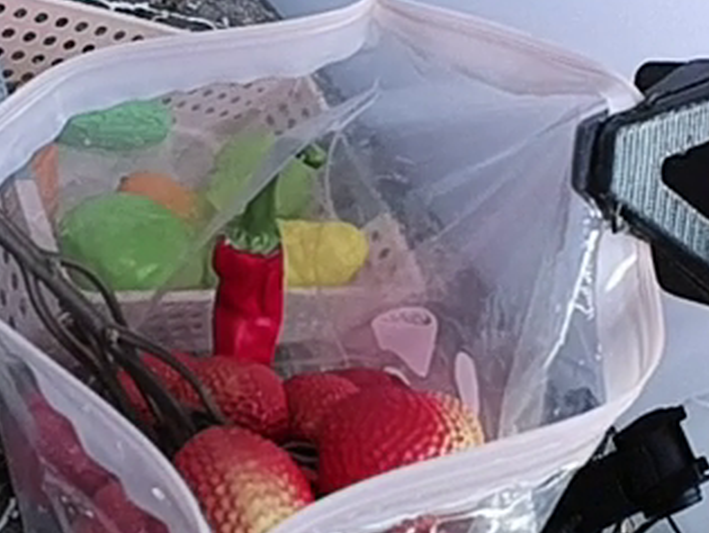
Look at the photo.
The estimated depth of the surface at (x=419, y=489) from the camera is 13.2 cm.
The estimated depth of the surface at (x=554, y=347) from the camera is 15.7 cm.
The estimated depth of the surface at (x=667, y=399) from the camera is 83.5 cm.
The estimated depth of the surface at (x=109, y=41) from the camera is 46.2 cm.
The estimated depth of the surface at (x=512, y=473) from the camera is 13.9 cm.
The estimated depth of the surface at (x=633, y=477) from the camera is 62.0 cm.
